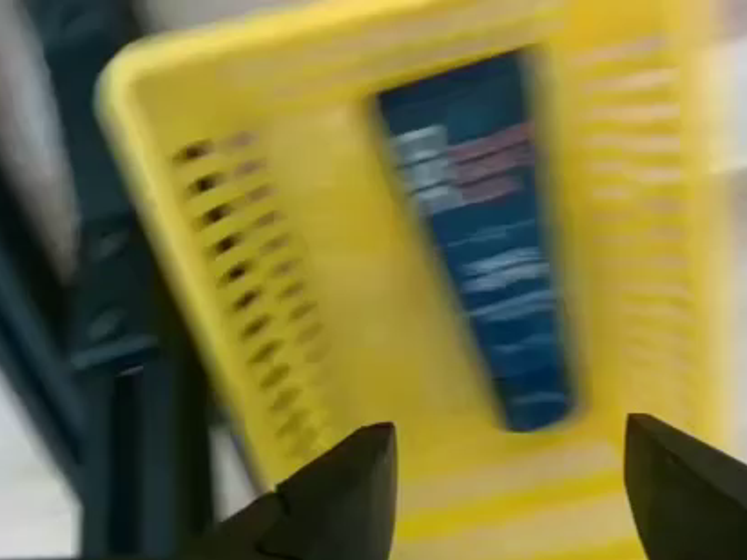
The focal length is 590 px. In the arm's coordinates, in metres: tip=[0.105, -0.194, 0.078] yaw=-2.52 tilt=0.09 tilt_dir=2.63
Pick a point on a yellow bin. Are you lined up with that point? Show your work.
Yellow bin: at (412, 270)
Where the gripper would land: (479, 303)
Error right in the image ≈ -0.020 m
Error up in the image ≈ 0.005 m
Image right, in the arm's axes = (cos(yaw), sin(yaw)) = (cos(-2.52), sin(-2.52)) = (-0.813, -0.582)
Image up, in the arm's axes = (-sin(yaw), cos(yaw)) = (0.582, -0.813)
Move = error right · image right + error up · image up = -0.020 · (-0.813, -0.582) + 0.005 · (0.582, -0.813) = (0.019, 0.008) m
Target = tip + move = (0.105, -0.194) + (0.019, 0.008) = (0.124, -0.186) m
Distance to move = √(0.019² + 0.008²) = 0.021 m
Lined up (within 0.02 m)? 0.021 ≥ 0.02, so no
